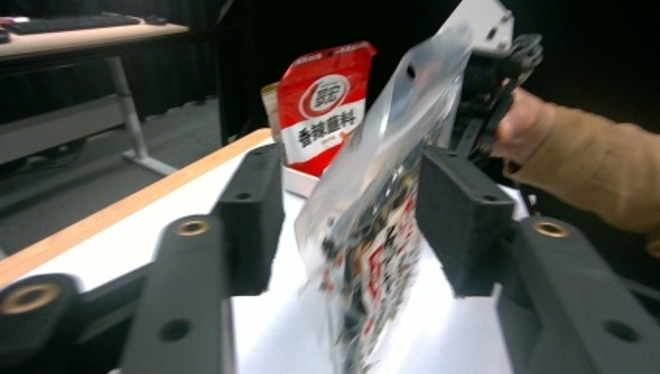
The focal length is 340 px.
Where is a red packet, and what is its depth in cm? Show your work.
Pixel: (321, 88)
Opposite edges: (308, 173), (330, 48)
Span in the image = sqrt((330 - 308)**2 + (173 - 48)**2) = 127 px
True span ~ 18.0 cm
Depth = focal length * true span / span in the image = 340 * 18.0 / 127 = 48.2 cm
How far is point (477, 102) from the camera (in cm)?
27.8
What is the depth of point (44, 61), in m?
0.959
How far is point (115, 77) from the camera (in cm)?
158.4
